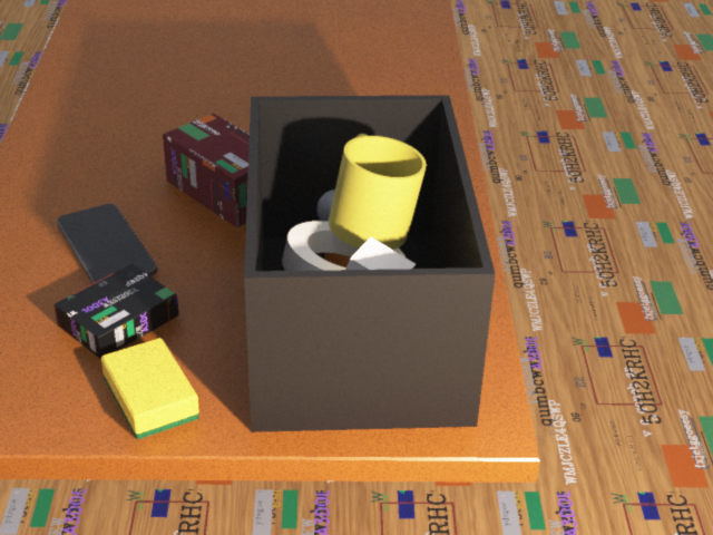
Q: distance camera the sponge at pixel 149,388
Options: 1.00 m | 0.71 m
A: 1.00 m
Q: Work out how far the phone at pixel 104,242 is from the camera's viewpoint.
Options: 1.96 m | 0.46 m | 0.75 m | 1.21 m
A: 1.21 m
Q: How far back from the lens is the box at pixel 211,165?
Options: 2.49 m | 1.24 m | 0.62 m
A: 1.24 m
